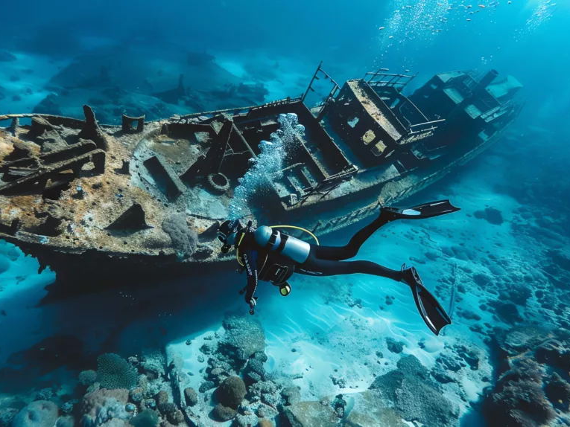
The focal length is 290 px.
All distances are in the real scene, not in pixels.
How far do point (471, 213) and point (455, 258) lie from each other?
561 centimetres

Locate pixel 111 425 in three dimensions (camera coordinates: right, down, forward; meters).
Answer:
(-3.88, 4.73, 6.12)

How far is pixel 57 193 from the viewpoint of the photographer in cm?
601

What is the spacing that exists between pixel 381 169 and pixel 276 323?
8135 millimetres

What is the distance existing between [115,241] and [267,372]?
233 inches

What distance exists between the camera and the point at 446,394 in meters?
10.4

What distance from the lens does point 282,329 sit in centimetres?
1011

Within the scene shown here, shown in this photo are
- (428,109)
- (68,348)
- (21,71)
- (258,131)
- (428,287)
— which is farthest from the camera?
(21,71)

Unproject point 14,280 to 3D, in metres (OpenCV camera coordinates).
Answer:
(-9.81, 2.41, 9.61)

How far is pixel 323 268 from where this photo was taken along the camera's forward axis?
5.91m

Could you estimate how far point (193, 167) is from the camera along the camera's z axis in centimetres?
857

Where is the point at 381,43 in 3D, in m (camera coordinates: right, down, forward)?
(21.27, -38.24, 67.66)

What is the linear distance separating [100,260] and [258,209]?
4862 mm

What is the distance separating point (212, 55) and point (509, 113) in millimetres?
34555

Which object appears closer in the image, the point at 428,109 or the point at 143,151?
the point at 143,151

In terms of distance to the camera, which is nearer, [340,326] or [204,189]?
[204,189]

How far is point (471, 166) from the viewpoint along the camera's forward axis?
24970mm

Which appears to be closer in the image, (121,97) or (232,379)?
(232,379)

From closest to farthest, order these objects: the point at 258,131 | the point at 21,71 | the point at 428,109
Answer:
1. the point at 258,131
2. the point at 428,109
3. the point at 21,71

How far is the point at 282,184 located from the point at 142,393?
7337mm

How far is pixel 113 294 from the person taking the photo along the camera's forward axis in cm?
869

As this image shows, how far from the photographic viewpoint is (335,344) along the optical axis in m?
10.4

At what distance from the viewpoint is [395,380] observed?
387 inches
